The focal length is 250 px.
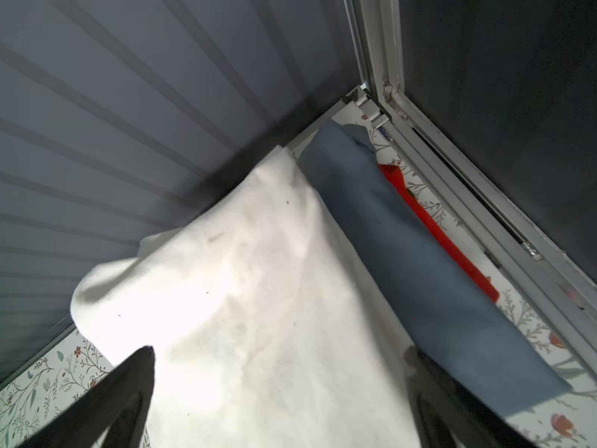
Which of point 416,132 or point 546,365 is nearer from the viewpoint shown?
point 546,365

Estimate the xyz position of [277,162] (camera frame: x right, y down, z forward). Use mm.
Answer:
(-17, -43, 188)

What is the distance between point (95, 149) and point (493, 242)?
1.319 ft

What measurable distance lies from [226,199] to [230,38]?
14.7cm

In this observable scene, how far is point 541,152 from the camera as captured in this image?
0.197 meters

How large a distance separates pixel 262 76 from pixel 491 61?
201 mm

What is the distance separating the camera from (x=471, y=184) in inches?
11.53

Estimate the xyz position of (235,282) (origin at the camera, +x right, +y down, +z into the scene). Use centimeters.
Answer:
(-5.0, 4.3, 19.5)

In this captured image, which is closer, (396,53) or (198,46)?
(198,46)

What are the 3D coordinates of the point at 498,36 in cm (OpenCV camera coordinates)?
(12.5, -11.1, 16.6)

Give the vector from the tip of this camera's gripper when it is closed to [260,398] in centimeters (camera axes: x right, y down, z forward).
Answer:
(-1.7, 5.9, 7.1)

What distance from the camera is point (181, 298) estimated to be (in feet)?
0.641

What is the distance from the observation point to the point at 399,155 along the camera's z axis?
1.013ft

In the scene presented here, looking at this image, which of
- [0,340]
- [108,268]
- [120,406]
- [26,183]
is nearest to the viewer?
[120,406]

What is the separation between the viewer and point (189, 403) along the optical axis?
201mm

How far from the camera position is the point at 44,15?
0.519 feet

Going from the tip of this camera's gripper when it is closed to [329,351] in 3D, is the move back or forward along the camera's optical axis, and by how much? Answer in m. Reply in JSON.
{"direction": "forward", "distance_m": 0.057}

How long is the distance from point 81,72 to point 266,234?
0.650ft

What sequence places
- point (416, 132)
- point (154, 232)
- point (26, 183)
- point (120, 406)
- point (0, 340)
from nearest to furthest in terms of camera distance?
point (120, 406), point (26, 183), point (416, 132), point (154, 232), point (0, 340)

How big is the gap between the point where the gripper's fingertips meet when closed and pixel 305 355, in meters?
0.071

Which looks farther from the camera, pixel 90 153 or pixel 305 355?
pixel 90 153

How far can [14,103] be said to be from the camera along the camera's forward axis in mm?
185

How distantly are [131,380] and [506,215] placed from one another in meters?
0.334

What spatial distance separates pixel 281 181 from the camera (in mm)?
182

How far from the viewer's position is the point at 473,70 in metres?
0.204

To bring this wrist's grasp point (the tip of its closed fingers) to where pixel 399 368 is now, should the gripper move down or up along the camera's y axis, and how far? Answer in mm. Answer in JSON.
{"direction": "down", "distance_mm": 21}

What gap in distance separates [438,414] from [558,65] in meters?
0.179
